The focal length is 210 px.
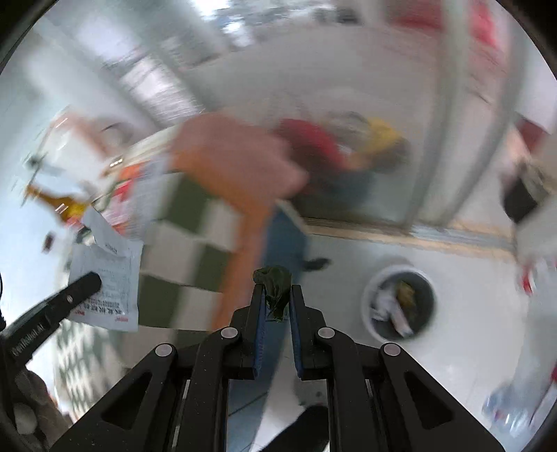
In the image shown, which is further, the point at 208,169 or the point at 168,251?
the point at 208,169

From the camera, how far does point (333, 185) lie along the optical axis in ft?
2.187

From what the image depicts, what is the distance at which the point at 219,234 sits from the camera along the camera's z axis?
13.60 inches

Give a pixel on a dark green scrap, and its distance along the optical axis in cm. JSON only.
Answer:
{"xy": [273, 285], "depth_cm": 12.7}

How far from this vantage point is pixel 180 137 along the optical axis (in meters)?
0.292

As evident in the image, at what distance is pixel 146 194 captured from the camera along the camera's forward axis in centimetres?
27.0

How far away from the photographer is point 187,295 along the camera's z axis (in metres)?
0.296

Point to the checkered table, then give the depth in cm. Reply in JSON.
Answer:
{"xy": [195, 209], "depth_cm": 30.0}

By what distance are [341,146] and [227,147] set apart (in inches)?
11.56

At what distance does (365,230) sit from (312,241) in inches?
9.94

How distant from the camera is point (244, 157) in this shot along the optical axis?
0.355 metres

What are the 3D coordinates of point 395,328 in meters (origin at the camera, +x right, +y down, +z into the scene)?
(0.387, 0.301, 0.579)

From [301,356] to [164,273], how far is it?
25.6cm

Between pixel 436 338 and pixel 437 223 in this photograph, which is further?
pixel 437 223

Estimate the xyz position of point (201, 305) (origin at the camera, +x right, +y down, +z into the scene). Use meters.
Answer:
(-0.124, 0.112, 0.321)

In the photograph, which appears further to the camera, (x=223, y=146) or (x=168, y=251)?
(x=223, y=146)

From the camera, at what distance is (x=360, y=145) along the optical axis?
1.492ft

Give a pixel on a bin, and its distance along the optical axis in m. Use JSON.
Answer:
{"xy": [400, 301], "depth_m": 0.633}

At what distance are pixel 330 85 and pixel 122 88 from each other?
518 millimetres

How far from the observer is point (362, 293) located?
83.3cm
